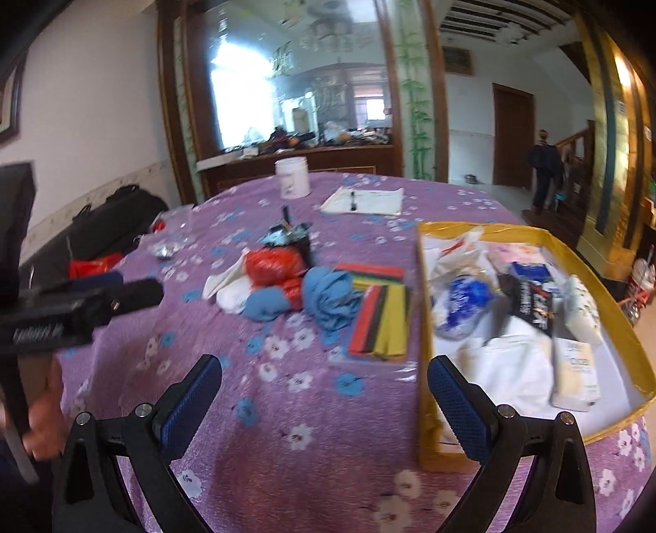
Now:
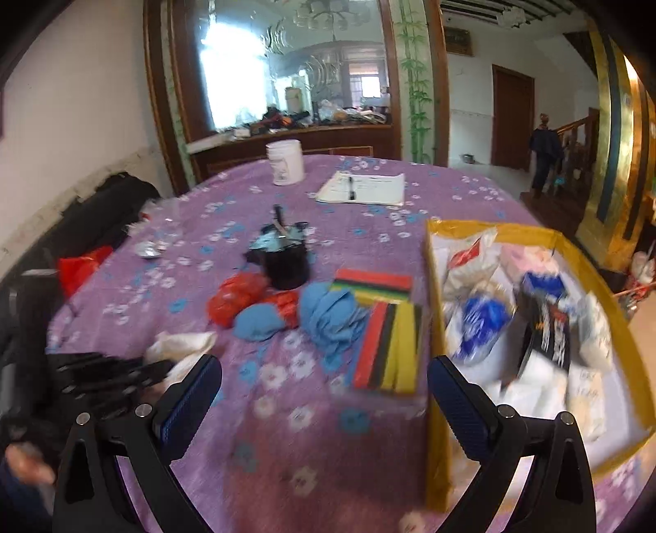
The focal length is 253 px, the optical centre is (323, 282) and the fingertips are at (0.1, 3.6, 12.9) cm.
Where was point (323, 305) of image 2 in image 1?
[323, 283]
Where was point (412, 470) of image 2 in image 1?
[404, 427]
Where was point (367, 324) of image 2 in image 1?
[362, 303]
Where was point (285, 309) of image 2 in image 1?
[290, 292]
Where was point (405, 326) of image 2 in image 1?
[396, 303]
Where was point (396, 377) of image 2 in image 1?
[387, 345]
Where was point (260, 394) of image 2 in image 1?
[264, 360]
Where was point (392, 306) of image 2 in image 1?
[385, 287]
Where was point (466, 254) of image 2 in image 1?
[452, 246]
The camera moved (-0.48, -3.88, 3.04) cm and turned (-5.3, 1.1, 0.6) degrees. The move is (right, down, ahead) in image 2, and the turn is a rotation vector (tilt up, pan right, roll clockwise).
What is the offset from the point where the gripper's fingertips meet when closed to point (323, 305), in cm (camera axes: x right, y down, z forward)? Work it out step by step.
In image 1: (323, 283)
Lens distortion: small
Without the rotation = (323, 283) rotated by (5.3, -1.1, -0.6) degrees = (318, 260)
Parallax in y = 260 - 305 = -45 px
Pixels from centre = 260 - 282 = -22 px
Depth = (focal length · move down - pixels from centre · move ahead) / parallax = (253 · (-3.88) - (-22) · 3.04) / (-45) = (-981.64 - (-66.88)) / (-45) = -914.76 / (-45) = 20.3 cm
Right of the camera = (x - centre x) · depth / focal length = (323 - 323) · 20.3 / 253 = 0.0 cm
Down from the camera = (y - centre y) · depth / focal length = (305 - 282) · 20.3 / 253 = 1.8 cm
From the fingertips = (right, down, depth) - fingertips = (0.0, 1.8, 20.3) - (0.1, 3.6, 12.9) = (-0.1, -1.8, 7.4) cm
Would the fingertips close on that exact spot? no
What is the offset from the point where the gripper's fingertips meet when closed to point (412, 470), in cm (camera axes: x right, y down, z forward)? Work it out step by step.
In image 1: (404, 427)
Lens distortion: too large to triangulate
Depth by eye ≈ 12.5 cm
Right of the camera ≈ 5.9 cm
Down from the camera ≈ 12.4 cm
From the fingertips = (right, down, depth) - fingertips = (5.9, 12.4, 12.5) - (0.1, 3.6, 12.9) = (5.8, 8.8, -0.4) cm
Would the fingertips close on that exact spot? no
